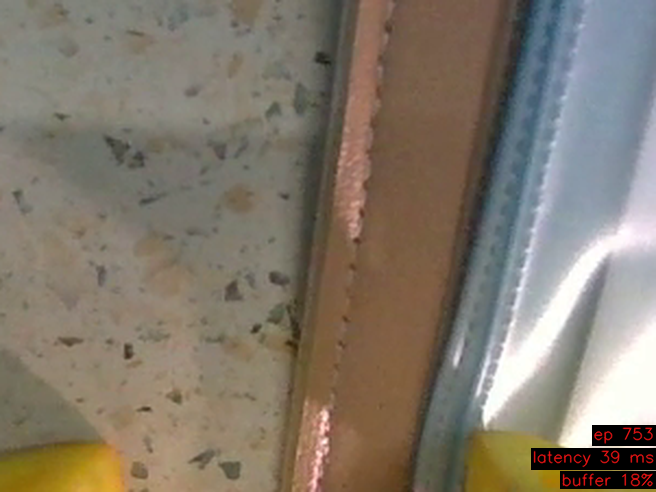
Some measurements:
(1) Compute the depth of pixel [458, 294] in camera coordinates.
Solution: 8.9 centimeters.
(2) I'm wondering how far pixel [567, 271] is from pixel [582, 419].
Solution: 1.9 centimeters
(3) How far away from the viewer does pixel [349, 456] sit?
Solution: It's roughly 9.5 centimeters from the lens.
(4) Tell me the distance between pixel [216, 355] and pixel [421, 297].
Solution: 2.2 centimeters
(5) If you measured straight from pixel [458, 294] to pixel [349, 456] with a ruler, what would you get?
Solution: My estimate is 2.2 centimeters.
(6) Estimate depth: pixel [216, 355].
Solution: Its depth is about 8.9 centimeters.
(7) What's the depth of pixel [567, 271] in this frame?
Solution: Close to 8.9 centimeters.
